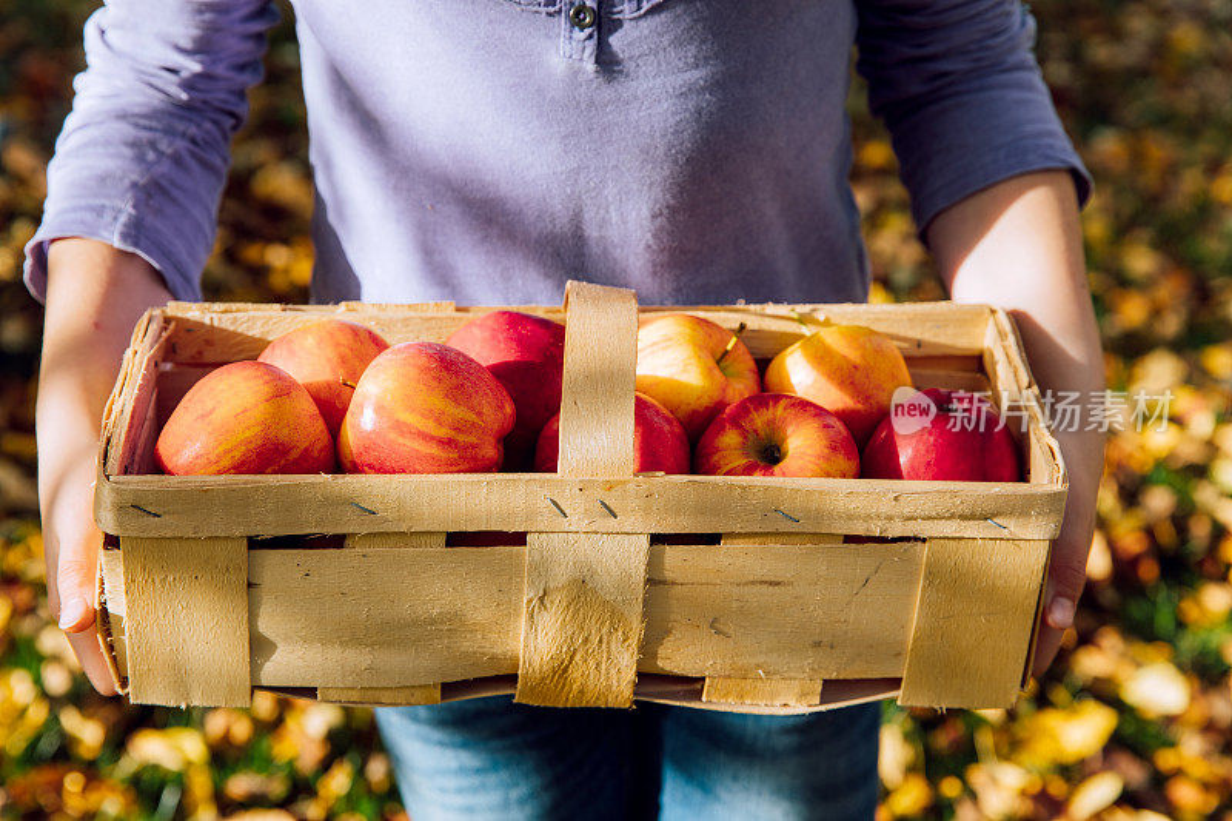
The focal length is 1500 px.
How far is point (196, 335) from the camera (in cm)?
75.4
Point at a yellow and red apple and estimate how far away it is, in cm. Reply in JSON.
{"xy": [245, 425], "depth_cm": 66.6}
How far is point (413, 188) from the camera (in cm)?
82.2
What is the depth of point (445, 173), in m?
0.808
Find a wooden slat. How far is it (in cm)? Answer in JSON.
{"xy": [581, 504], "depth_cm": 64.0}
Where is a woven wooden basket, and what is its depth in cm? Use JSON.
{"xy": [581, 544], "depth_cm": 64.7}
